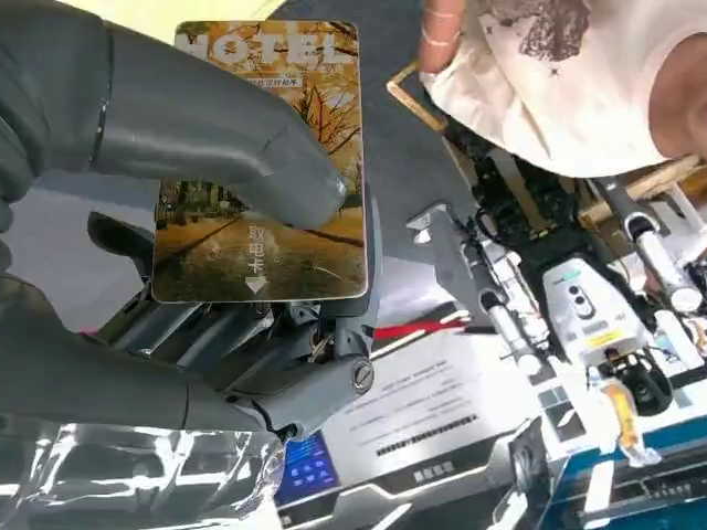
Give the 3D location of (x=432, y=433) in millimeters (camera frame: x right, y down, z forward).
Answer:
(1033, 2221, 6301)

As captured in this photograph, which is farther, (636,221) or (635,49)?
(636,221)

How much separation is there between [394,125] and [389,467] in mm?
5362

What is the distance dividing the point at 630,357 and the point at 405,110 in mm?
1348

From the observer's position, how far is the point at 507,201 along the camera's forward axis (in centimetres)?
193.6

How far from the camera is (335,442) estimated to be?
6627 millimetres

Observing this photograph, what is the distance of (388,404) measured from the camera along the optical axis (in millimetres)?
6515

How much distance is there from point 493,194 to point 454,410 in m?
4.877

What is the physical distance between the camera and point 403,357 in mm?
6562

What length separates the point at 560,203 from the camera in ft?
5.991

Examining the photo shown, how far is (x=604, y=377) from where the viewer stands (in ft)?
5.930

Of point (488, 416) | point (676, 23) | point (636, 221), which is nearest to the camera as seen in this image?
point (676, 23)

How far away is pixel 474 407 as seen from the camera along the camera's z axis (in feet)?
20.400

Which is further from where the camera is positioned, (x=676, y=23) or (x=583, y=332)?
(x=583, y=332)

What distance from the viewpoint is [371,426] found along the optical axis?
6531 mm

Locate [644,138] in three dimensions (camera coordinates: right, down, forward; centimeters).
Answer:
(42.5, -18.5, 71.1)

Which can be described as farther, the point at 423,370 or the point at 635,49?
the point at 423,370

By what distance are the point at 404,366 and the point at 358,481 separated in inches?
67.01

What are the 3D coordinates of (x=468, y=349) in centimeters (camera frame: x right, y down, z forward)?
(151.6, 111.8, 635.1)

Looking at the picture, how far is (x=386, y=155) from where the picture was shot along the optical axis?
2.425 meters

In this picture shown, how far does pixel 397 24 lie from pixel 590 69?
1117mm

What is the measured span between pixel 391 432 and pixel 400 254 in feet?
11.405

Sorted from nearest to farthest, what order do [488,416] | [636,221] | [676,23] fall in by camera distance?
[676,23], [636,221], [488,416]
